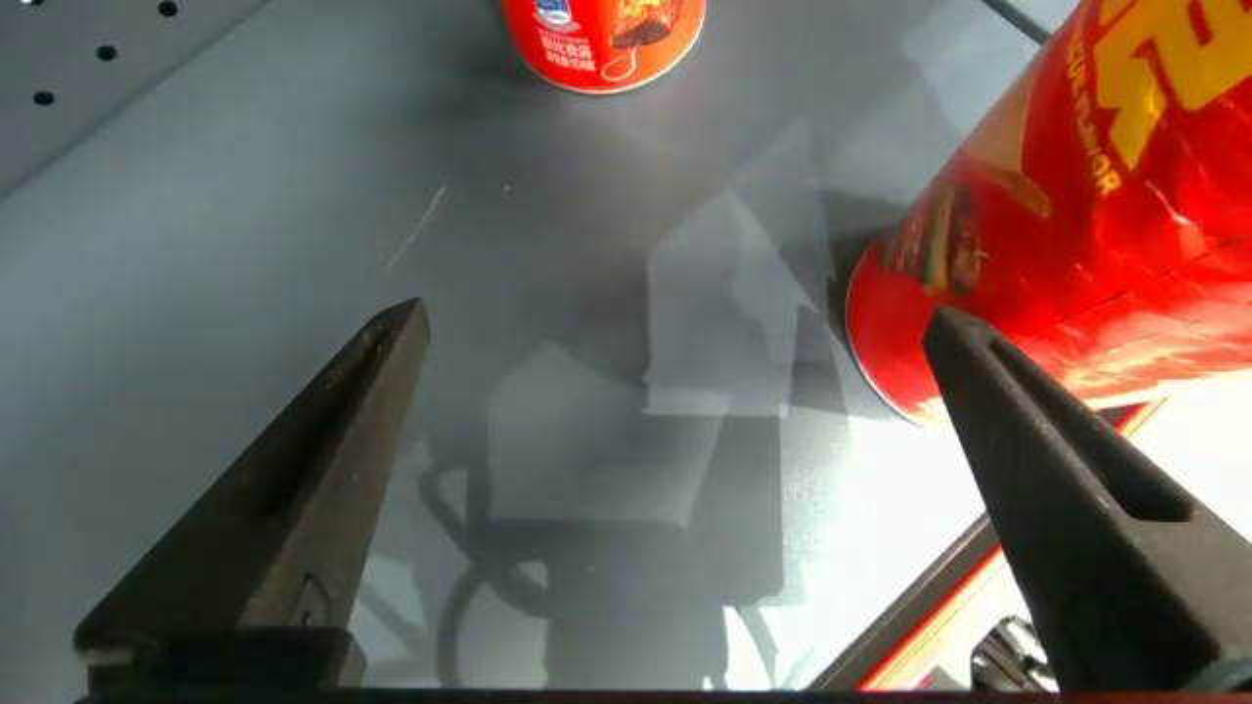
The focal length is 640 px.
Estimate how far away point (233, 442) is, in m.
0.175
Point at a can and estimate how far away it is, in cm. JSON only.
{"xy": [597, 45], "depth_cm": 18.0}
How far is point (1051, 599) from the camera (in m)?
0.087
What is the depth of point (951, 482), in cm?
16.5
